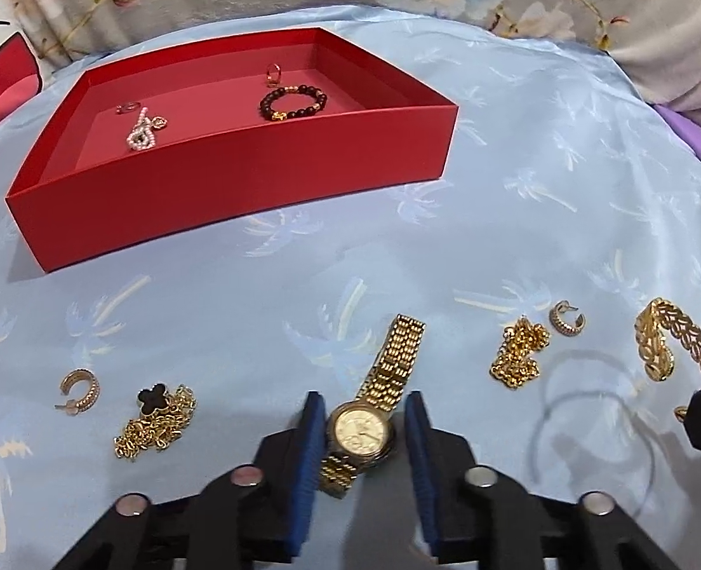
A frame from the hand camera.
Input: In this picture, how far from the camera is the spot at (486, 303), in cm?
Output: That's 16.6 cm.
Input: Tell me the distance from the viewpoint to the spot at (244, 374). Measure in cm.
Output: I'd say 13.5 cm.
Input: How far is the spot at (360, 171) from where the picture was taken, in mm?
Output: I'd estimate 206 mm.
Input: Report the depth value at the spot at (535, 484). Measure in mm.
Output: Depth: 111 mm.
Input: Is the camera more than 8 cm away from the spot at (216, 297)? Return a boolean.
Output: true
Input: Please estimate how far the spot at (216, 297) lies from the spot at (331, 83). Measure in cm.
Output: Roughly 27.0 cm.
